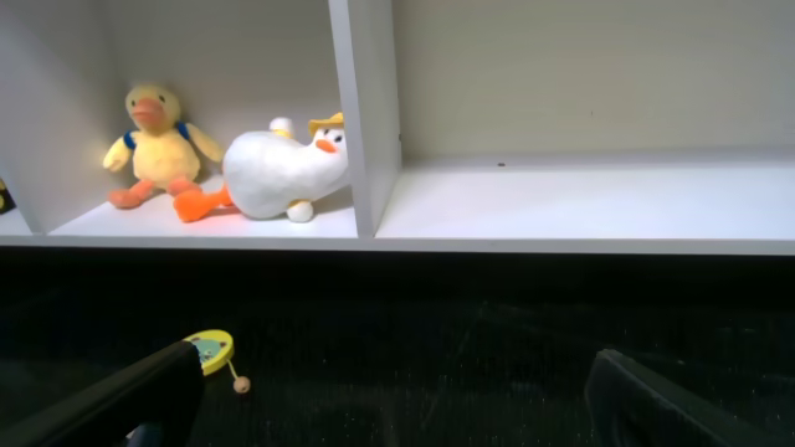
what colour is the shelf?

white

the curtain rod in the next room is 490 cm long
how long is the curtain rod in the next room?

the curtain rod in the next room is 490 cm long.

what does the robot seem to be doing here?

reaching for a small toy

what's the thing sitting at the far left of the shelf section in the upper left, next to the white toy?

a plush duck

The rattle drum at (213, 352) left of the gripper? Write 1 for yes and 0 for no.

1

